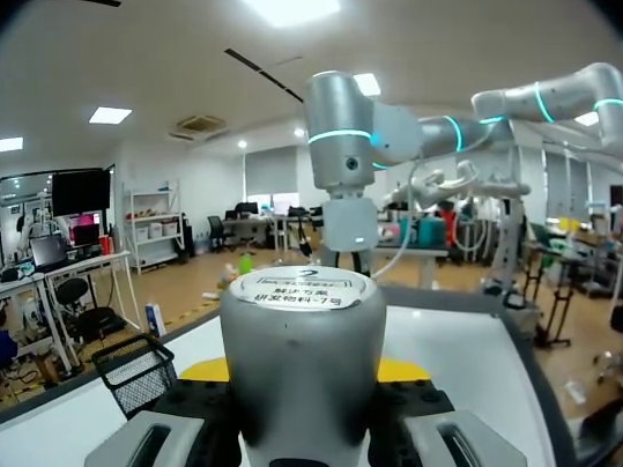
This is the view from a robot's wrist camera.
Operator: Do you think pixel (111, 202) or pixel (312, 67) is closer to the camera?
Robot: Pixel (312, 67).
Operator: Check which of pixel (286, 198) and pixel (412, 276) is farther from the camera.
Robot: Pixel (286, 198).
Operator: Relative to pixel (345, 361), how far back does pixel (161, 188) sit (feet)?
Robot: Approx. 13.8 ft.
